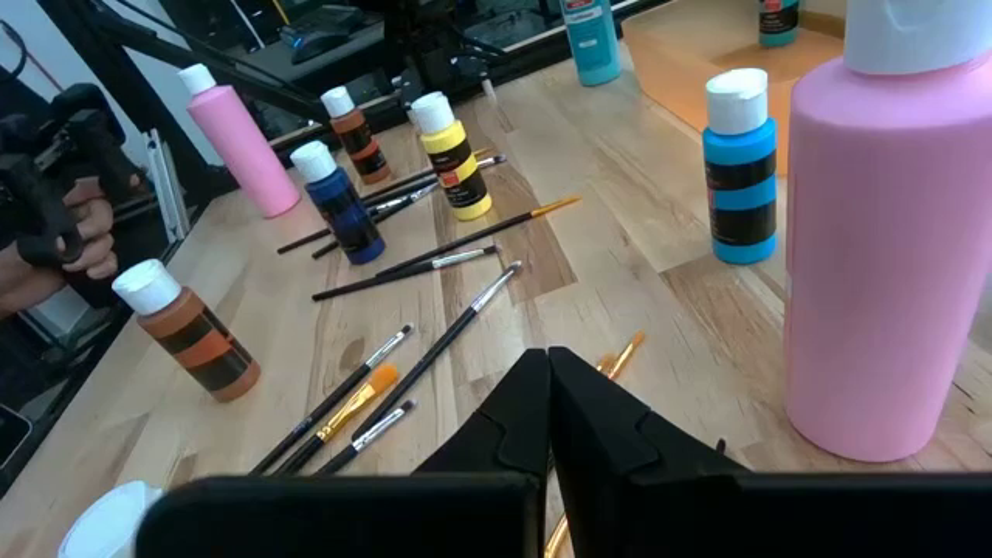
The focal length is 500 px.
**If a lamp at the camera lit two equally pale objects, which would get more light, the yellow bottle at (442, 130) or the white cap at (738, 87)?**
The white cap

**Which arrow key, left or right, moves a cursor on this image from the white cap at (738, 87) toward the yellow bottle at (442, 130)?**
Left

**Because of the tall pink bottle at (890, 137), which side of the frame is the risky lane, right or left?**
Right

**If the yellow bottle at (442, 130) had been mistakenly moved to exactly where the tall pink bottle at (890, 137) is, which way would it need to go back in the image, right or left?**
Left

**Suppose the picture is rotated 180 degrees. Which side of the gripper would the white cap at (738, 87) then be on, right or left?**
Left

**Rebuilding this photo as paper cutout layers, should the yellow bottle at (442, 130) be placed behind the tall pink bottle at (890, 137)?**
Yes

